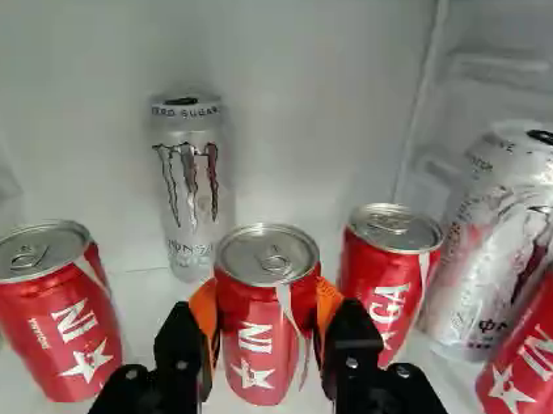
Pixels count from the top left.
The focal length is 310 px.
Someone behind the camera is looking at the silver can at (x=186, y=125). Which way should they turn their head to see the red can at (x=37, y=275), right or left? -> left
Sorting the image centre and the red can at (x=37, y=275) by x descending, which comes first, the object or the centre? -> the centre
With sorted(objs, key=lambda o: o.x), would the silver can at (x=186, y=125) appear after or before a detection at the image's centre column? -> before
